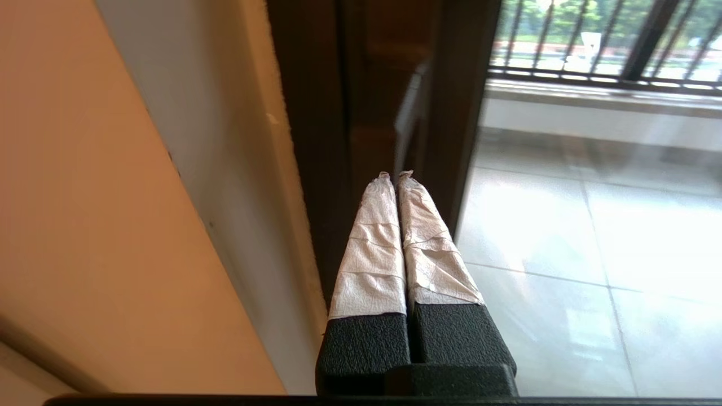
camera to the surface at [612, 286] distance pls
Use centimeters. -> 129.9
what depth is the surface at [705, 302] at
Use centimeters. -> 124.0
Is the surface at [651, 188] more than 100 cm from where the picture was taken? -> yes
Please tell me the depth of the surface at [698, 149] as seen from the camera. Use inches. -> 66.5
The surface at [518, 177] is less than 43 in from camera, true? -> no
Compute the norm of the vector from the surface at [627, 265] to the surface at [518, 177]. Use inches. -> 21.9
